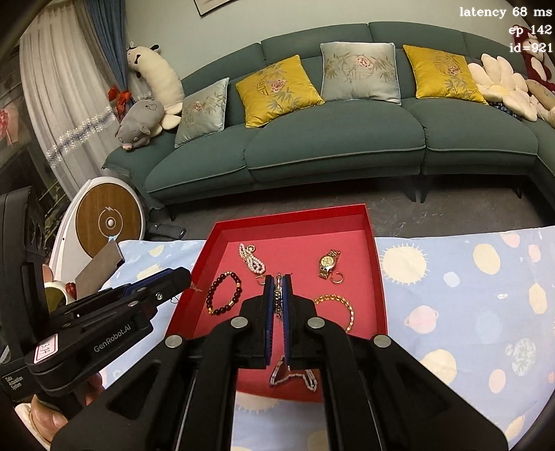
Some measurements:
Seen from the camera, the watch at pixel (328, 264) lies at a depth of 0.266 m.
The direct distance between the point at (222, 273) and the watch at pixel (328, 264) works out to 0.164 m.
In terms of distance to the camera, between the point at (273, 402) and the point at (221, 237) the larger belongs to the point at (221, 237).
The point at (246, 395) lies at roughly 0.176 m from the camera.
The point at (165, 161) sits 1.082 m from the camera.
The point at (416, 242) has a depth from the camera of 0.255 m.
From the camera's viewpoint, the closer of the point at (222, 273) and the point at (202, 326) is the point at (202, 326).
